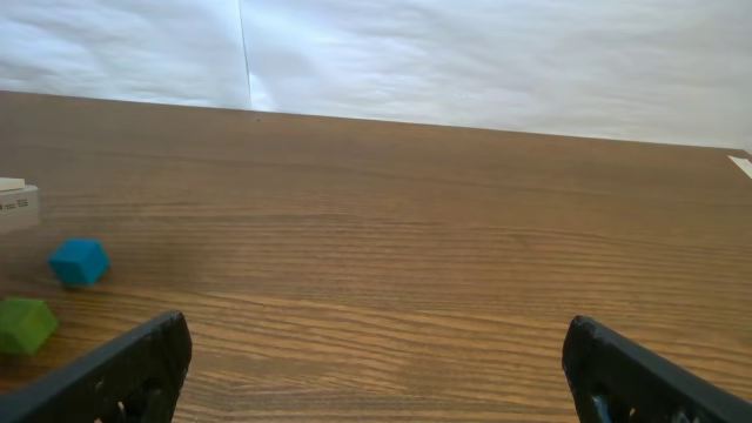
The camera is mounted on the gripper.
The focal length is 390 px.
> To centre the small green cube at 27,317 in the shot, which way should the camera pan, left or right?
left
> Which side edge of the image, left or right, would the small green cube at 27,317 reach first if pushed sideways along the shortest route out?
left
